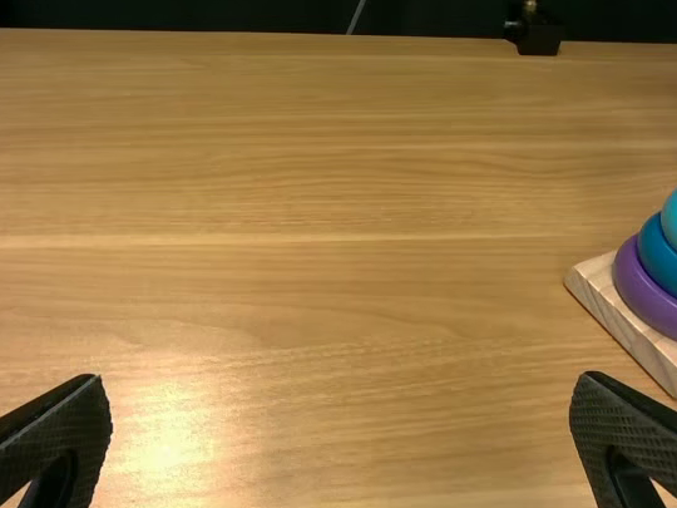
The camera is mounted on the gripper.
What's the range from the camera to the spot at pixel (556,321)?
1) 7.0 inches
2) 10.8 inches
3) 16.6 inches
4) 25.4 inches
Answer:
2
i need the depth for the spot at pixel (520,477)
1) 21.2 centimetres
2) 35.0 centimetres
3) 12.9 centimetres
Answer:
1
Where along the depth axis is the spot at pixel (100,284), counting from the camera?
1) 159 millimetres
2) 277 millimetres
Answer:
2
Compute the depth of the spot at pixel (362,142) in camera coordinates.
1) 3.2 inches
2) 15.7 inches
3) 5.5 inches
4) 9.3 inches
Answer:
2
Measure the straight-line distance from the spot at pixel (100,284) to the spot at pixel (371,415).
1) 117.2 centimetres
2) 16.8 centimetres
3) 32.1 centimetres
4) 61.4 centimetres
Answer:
2
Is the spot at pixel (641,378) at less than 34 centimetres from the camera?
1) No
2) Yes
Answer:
2
